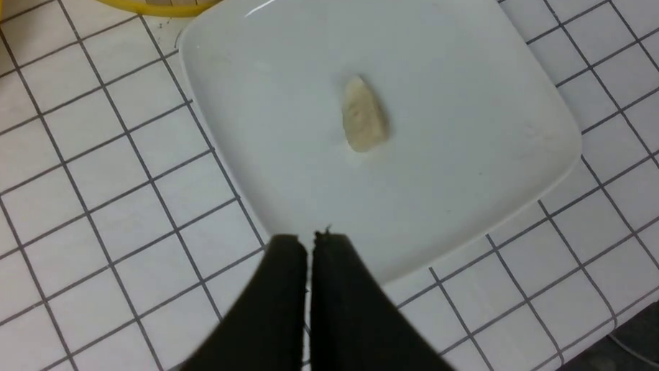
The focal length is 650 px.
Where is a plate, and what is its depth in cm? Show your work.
Location: (381, 12)
Endpoints: (234, 182), (515, 29)
Size in pixels = sqrt((515 - 234)**2 + (182 - 29)**2) = 320 px
Actual size ~ 23.7 cm
Distance = focal length * actual size / size in pixels = 650 * 23.7 / 320 = 48.1 cm
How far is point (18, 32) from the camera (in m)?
0.48
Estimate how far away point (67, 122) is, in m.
0.46
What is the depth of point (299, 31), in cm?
48.7
